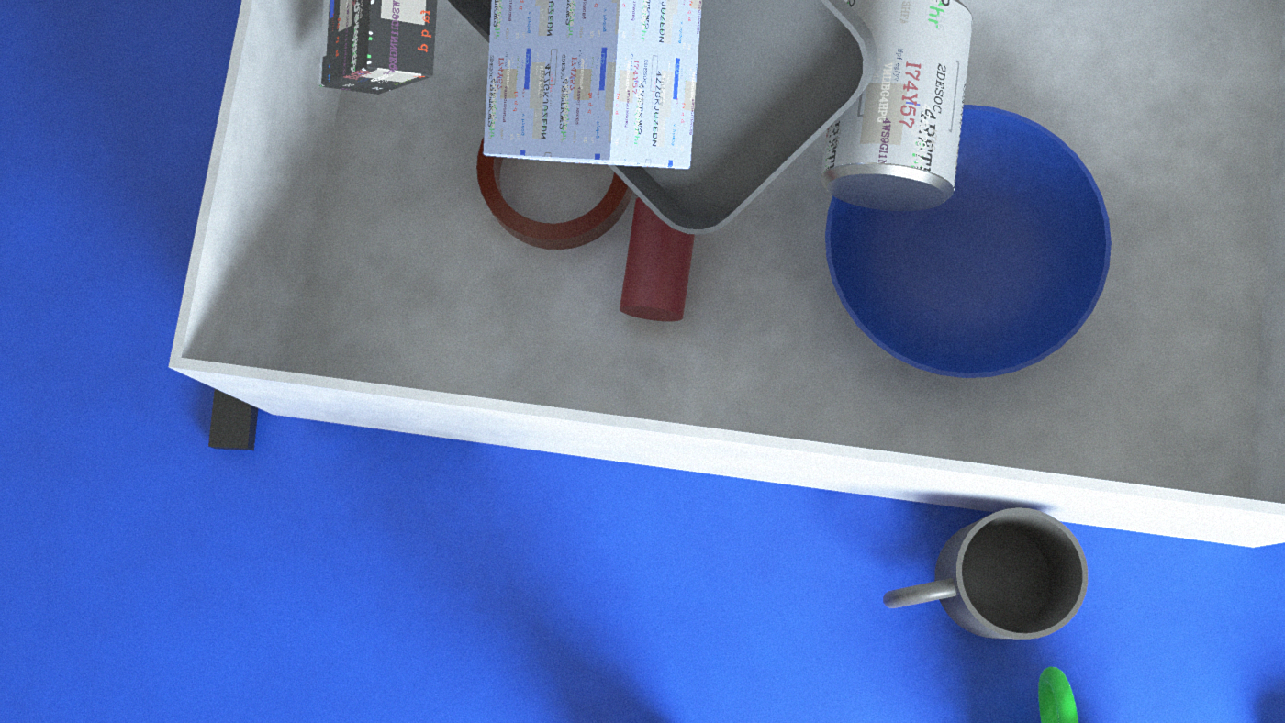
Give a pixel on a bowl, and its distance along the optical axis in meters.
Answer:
[979, 255], 0.904 meters

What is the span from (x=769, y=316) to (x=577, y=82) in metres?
0.241

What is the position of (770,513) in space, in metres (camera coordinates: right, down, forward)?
(0.078, 0.092, 0.892)

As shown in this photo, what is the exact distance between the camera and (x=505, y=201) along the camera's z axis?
911 mm

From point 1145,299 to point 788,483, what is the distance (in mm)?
245

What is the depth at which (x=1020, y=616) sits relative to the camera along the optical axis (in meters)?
0.867

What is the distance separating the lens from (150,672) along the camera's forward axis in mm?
901

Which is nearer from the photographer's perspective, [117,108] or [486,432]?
[486,432]

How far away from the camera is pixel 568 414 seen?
2.425 feet

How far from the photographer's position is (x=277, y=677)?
2.937 ft

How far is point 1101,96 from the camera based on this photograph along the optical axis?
3.022 ft

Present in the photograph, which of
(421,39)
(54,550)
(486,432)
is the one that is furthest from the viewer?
(54,550)

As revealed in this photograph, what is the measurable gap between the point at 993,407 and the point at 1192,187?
0.609 ft

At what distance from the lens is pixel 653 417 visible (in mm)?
905

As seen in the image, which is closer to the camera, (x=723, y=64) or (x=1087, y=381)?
(x=723, y=64)

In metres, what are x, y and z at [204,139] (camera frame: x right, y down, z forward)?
(-0.286, -0.145, 0.961)

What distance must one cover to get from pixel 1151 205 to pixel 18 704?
29.93 inches

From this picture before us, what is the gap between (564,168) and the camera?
3.075 ft

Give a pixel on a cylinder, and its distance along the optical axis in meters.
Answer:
(655, 268), 0.881 meters
